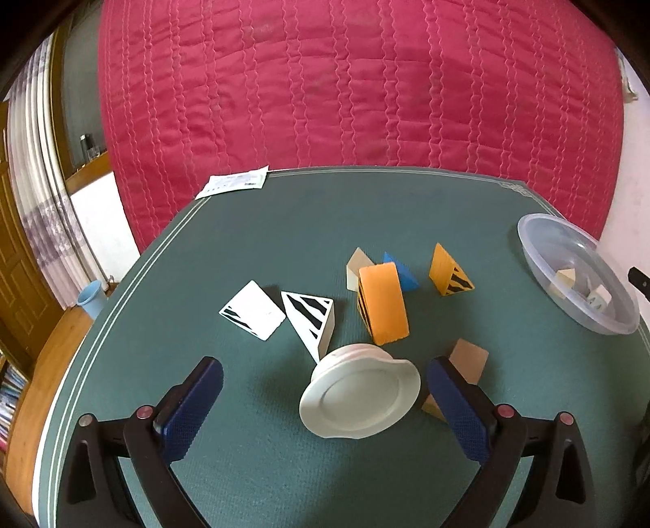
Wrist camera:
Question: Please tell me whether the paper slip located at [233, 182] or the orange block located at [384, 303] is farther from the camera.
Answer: The paper slip.

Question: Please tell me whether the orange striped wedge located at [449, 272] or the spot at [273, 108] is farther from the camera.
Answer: The spot at [273, 108].

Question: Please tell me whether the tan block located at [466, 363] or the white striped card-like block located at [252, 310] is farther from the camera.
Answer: The white striped card-like block.

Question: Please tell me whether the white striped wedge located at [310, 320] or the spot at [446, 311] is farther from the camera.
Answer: The spot at [446, 311].

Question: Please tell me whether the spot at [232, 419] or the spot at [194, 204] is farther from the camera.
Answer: The spot at [194, 204].

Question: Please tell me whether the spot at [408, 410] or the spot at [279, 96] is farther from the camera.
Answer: The spot at [279, 96].

